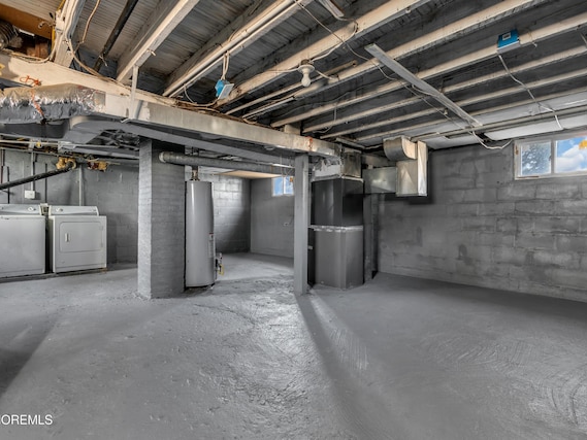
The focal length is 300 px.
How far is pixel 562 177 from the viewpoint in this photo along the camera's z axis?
3.93 metres

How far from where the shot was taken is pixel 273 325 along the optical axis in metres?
2.85

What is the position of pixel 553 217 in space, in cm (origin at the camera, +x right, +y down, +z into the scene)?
(335, -3, 400)

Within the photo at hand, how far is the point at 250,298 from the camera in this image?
3.72 meters

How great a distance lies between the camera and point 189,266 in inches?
156

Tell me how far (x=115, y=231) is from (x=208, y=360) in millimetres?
4769

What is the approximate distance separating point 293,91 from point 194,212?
212 centimetres

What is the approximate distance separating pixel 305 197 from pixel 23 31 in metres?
3.02

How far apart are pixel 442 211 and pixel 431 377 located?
346 cm

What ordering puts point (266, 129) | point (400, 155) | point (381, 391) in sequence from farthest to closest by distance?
point (400, 155) > point (266, 129) > point (381, 391)

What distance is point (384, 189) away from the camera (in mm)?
4570

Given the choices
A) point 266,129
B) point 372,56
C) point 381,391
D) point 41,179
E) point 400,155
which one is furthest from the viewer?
point 41,179

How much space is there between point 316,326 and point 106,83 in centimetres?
282

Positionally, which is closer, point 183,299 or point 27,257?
point 183,299

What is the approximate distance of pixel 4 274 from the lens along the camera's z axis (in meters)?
4.08

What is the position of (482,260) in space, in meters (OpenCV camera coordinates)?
(2.78, 0.60, 4.51)

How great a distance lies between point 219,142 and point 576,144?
4424 millimetres

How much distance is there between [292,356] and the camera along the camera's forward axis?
88.0 inches

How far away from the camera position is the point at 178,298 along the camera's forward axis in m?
3.60

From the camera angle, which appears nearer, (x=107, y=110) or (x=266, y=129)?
(x=107, y=110)

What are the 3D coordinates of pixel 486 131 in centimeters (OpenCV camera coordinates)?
(234, -108, 372)

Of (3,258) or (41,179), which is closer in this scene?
(3,258)

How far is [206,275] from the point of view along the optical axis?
4076 millimetres
